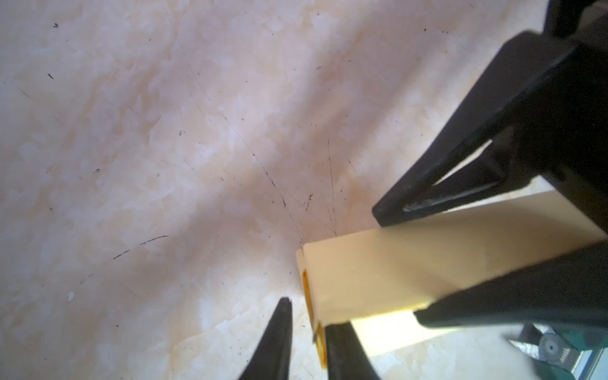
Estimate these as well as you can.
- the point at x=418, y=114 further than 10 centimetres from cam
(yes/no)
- Yes.
